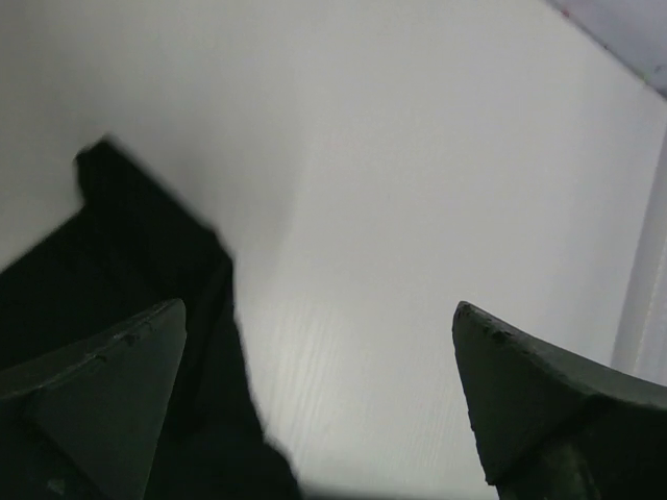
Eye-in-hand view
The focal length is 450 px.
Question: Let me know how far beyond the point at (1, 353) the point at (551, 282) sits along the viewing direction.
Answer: approx. 18.8 cm

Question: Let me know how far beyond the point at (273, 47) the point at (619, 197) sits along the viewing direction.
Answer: approx. 17.3 cm

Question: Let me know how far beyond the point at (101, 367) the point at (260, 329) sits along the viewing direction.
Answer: approx. 14.1 cm

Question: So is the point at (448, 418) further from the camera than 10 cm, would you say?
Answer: yes

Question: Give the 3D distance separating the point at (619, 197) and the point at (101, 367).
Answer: approx. 43.0 cm

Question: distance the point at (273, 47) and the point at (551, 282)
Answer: approx. 27.3 cm

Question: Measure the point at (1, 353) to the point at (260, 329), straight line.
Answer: approx. 11.1 cm

